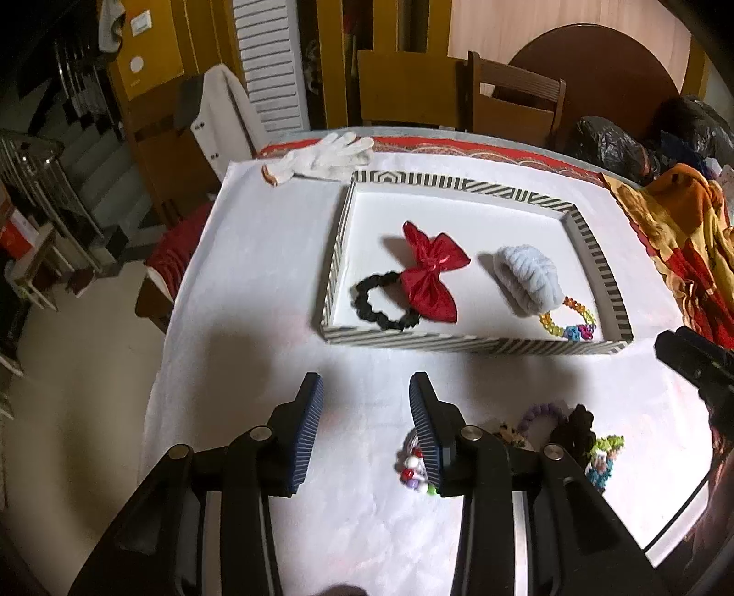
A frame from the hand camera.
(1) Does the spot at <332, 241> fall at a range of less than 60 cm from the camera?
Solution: Yes
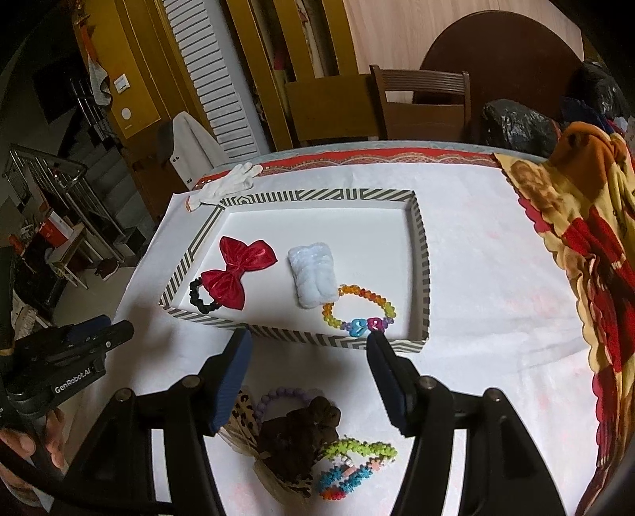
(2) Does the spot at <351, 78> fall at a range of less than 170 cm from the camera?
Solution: Yes
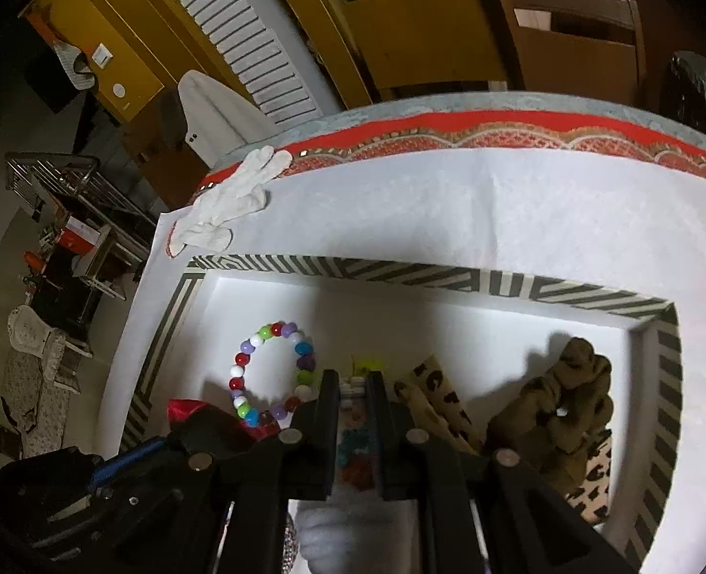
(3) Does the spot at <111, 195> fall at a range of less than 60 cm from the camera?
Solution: No
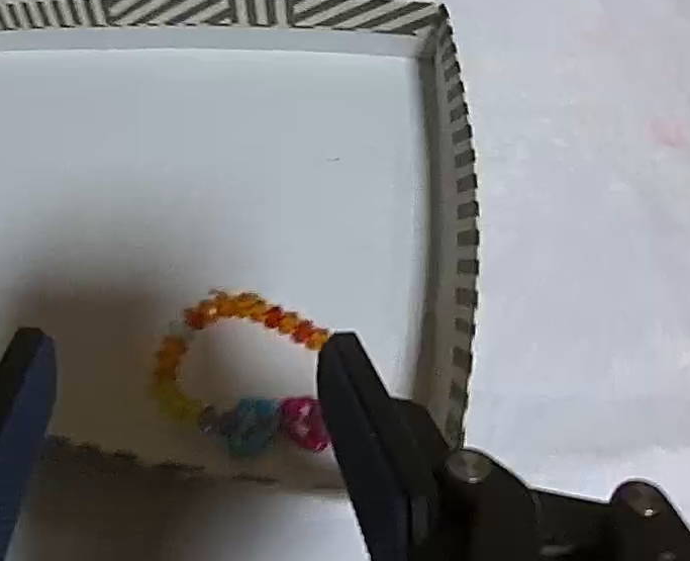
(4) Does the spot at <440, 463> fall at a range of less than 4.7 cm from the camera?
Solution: No
